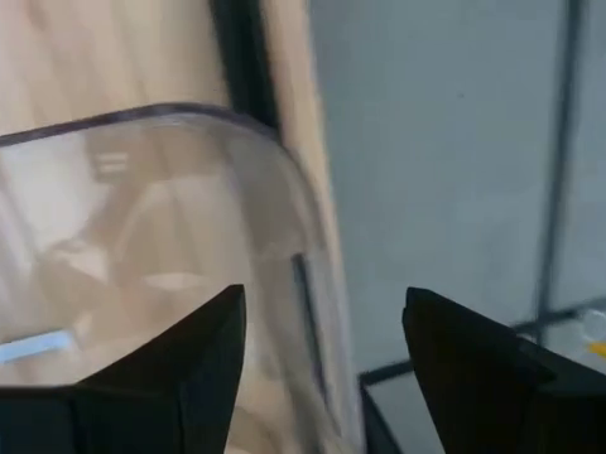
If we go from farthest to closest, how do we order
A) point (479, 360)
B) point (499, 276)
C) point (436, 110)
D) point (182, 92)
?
point (499, 276) → point (436, 110) → point (182, 92) → point (479, 360)

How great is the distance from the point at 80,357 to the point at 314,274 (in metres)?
0.139

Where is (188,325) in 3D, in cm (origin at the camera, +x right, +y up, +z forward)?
(-2.2, -1.9, 7.8)

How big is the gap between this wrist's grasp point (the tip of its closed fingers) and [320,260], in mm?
132

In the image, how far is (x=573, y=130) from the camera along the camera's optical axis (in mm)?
1260

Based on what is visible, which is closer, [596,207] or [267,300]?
[267,300]

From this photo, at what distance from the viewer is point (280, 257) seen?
0.772 feet

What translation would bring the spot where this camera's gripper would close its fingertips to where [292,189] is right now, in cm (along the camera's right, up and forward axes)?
(-1.3, 3.9, 11.4)

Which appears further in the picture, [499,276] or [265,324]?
[499,276]

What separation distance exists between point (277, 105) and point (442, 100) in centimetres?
100.5

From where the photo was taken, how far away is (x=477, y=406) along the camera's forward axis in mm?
73

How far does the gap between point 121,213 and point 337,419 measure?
0.197 metres

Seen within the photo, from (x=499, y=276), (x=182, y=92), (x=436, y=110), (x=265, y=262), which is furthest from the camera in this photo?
(x=499, y=276)

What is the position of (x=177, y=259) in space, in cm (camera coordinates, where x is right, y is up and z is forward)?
(-6.8, -1.7, 21.8)

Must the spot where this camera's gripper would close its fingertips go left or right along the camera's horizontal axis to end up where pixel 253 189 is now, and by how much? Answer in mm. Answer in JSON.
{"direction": "left", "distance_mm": 34}

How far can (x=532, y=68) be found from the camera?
114.7 centimetres

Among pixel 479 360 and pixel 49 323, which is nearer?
pixel 479 360

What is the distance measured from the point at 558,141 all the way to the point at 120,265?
1.405 meters

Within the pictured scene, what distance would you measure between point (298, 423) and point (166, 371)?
9.61 inches

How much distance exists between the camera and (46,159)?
183 millimetres

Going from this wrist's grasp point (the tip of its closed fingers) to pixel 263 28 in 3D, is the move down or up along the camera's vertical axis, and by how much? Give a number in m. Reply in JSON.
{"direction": "up", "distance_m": 0.111}

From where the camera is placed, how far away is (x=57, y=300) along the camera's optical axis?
8.07 inches

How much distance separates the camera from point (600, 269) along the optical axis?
151.2 cm

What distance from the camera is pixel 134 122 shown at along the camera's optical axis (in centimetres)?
19.0

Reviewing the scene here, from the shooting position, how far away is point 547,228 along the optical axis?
1368 mm

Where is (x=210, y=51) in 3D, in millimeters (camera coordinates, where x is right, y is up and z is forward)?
(-44, 83, 191)

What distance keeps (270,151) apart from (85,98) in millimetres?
90
